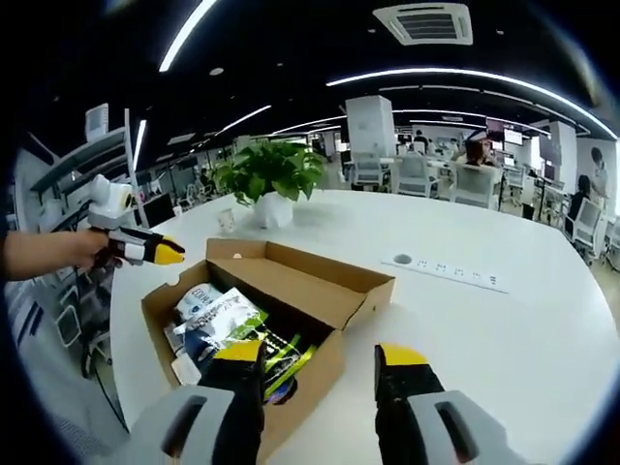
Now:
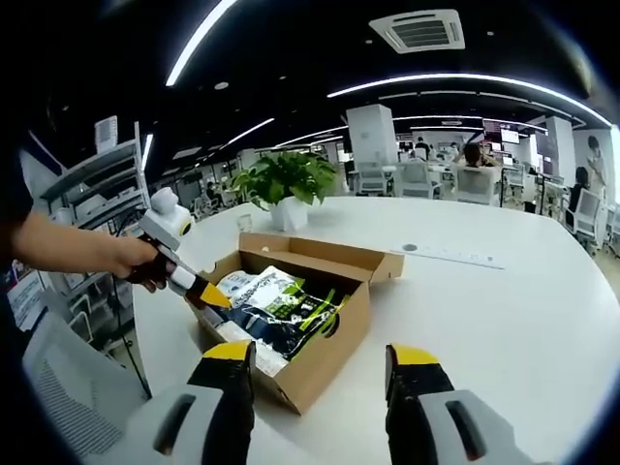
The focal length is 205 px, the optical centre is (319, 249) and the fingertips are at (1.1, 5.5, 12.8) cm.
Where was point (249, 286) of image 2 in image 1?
[209, 308]
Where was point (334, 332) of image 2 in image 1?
[292, 397]
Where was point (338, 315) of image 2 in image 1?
[296, 380]
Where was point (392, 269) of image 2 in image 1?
[378, 302]
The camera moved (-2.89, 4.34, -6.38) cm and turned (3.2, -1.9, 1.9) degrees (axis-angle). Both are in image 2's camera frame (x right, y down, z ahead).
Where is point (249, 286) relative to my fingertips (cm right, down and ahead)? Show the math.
In image 1: (209, 308)
Lens distortion: too large to triangulate
Depth by eye ≈ 31.1 cm
Right of the camera ≈ -11.2 cm
Down from the camera ≈ 5.9 cm
Offset = (right, down, depth) - fingertips = (-11.2, 5.9, 31.1) - (1.1, 5.5, 12.8) = (-12.3, 0.4, 18.3) cm
Would closing now pinch that exact spot? no
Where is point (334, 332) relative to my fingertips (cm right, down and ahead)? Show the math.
In image 1: (292, 397)
Lens distortion: too large to triangulate
Depth by eye ≈ 19.0 cm
Right of the camera ≈ 1.5 cm
Down from the camera ≈ 8.2 cm
Offset = (right, down, depth) - fingertips = (1.5, 8.2, 19.0) - (1.1, 5.5, 12.8) = (0.4, 2.7, 6.2) cm
Would closing now pinch that exact spot? no
